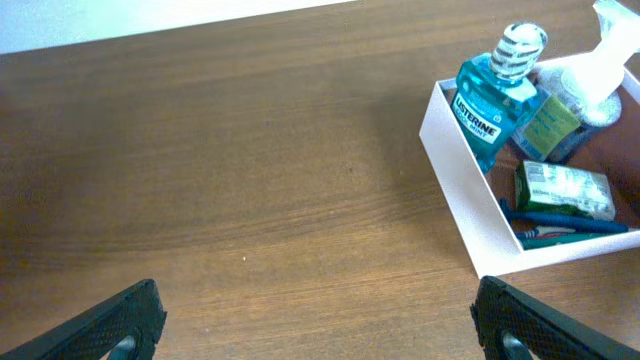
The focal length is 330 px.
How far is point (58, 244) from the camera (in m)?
0.380
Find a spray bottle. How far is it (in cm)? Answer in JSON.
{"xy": [581, 109], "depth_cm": 30.1}
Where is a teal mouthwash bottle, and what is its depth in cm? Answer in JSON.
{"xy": [496, 99], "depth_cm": 28.3}
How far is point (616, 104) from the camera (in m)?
0.302
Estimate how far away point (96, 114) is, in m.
0.477
